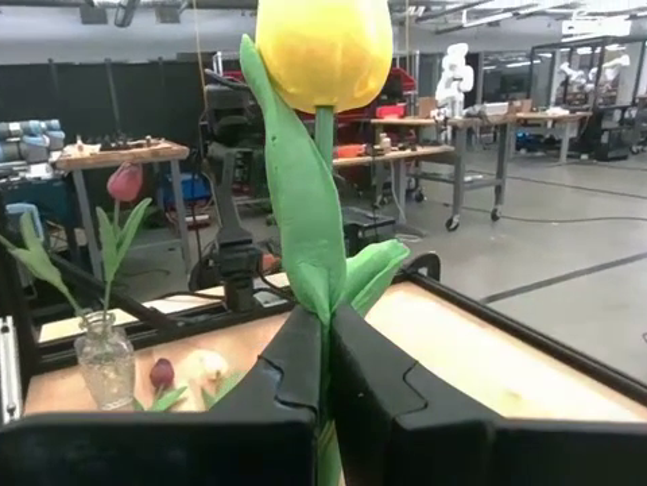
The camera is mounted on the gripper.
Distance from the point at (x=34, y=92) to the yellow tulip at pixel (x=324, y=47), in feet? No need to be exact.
16
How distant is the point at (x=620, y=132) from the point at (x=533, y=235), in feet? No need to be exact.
11
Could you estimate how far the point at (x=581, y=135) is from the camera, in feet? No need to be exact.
20
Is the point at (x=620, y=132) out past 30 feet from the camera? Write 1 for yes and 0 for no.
0
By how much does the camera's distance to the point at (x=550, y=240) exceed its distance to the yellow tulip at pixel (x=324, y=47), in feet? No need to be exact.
12
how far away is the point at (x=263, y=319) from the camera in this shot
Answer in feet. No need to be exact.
3
